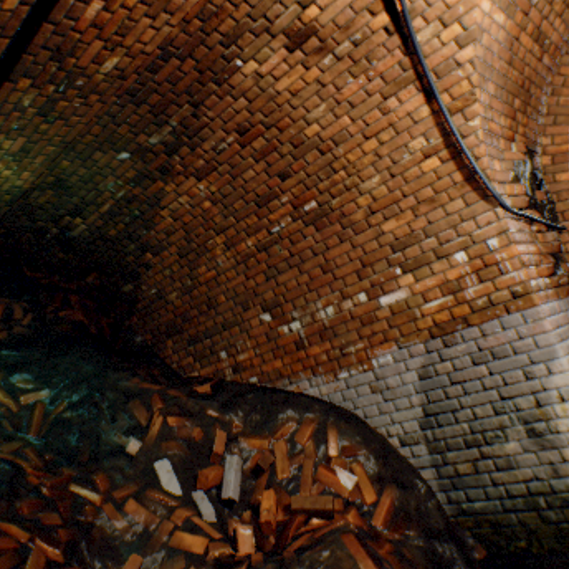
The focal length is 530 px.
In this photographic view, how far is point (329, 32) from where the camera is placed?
369 centimetres

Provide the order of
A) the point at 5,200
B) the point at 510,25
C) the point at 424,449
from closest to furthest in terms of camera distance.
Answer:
the point at 510,25
the point at 424,449
the point at 5,200

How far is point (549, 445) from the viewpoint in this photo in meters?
4.01

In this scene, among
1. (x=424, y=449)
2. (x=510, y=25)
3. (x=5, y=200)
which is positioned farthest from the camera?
(x=5, y=200)

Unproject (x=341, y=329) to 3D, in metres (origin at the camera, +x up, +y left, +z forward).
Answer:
(-0.38, -0.49, 4.96)

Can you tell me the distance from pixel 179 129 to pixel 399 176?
192cm

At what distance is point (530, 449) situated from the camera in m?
4.10

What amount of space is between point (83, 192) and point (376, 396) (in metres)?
3.45

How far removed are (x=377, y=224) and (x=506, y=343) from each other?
4.31ft

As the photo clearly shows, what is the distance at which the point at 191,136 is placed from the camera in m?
4.56

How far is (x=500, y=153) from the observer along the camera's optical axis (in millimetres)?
4196

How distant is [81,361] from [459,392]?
3.40 metres

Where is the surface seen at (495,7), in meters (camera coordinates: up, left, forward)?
(1.93, -1.44, 3.62)

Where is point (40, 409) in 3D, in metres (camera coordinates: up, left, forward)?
(-1.11, 2.22, 4.75)

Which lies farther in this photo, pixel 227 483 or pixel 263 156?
pixel 263 156

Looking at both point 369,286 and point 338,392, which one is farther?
point 338,392

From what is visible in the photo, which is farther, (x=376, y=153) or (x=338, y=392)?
(x=338, y=392)

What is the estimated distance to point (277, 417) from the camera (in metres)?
4.78

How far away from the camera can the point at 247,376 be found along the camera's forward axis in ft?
18.8

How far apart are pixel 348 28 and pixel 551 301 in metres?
2.51

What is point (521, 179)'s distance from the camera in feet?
14.2

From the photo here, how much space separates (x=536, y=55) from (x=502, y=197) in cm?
140

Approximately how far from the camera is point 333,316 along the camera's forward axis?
500 centimetres
